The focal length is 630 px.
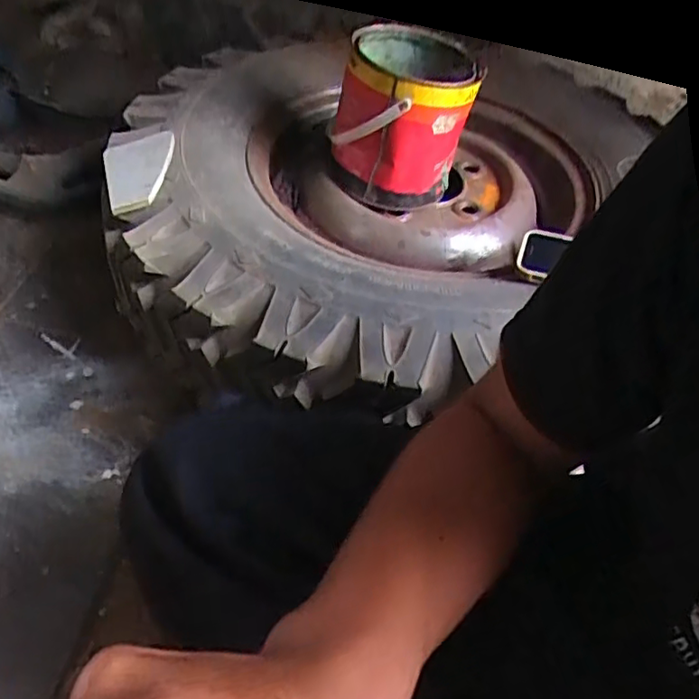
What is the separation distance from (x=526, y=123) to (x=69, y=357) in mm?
680

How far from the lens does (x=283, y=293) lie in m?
0.576

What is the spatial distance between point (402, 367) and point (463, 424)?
0.166 meters

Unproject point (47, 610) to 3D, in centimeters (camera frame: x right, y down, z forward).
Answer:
(-28.5, 24.6, 59.0)

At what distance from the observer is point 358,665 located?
224mm

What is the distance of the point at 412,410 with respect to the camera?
550mm

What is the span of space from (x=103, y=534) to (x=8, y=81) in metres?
0.842

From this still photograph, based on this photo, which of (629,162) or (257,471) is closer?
(257,471)

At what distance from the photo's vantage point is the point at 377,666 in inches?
9.12

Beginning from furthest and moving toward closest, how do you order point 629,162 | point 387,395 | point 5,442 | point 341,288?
point 629,162, point 5,442, point 341,288, point 387,395

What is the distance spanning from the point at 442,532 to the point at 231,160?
0.549 meters

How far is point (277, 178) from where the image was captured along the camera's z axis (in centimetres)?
79.5

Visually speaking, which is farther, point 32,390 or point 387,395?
point 32,390

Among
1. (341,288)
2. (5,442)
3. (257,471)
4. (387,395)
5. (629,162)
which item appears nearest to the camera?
(257,471)

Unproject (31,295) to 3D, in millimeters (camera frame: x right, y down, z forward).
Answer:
(-425, -72, 835)

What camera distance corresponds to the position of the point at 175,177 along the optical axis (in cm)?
66.4

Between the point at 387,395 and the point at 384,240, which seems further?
the point at 384,240

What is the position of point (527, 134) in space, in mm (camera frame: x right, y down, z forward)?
(247, -299, 867)

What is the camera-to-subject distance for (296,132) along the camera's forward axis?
0.836 meters

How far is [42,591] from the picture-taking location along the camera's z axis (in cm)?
60.0

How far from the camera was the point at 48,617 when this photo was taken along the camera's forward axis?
1.923ft

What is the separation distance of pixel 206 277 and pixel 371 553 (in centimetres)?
37.2

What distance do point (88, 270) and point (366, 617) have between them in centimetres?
72.4
